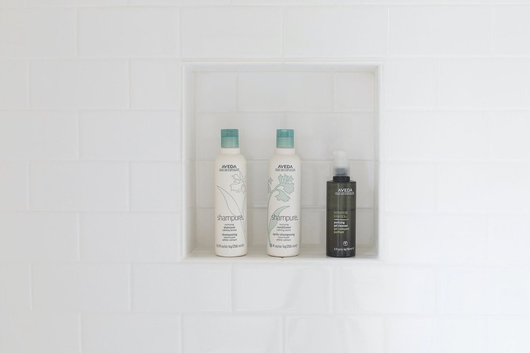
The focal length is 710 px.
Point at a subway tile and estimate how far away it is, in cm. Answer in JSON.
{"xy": [335, 31], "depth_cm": 112.0}
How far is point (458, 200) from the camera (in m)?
1.127
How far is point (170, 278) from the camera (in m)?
1.131
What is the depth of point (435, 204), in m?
1.127
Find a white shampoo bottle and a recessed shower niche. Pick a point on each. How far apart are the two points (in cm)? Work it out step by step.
White shampoo bottle: at (230, 197), depth ≈ 113.8 cm
Recessed shower niche: at (257, 119), depth ≈ 118.9 cm
Difference in the image plane ≈ 13.5 cm
Depth difference = 118.9 - 113.8 = 5.1 cm
Distance = √(difference in the image plane² + depth difference²) = √(13.5² + 5.1²) = 14.4 cm
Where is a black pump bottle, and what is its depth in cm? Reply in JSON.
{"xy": [341, 210], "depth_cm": 112.7}
